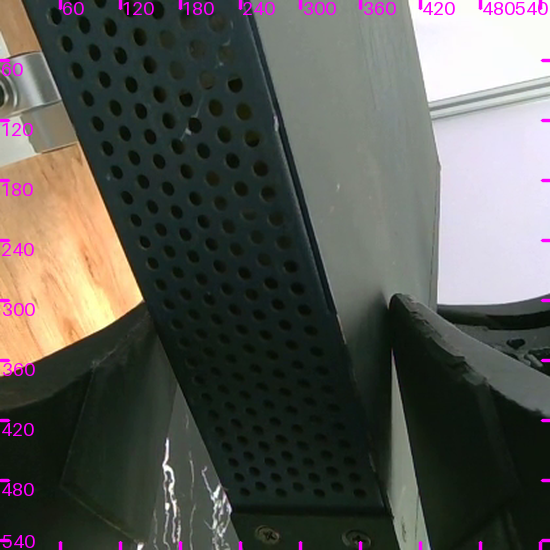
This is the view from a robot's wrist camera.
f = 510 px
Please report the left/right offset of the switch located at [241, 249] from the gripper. left 0.8cm
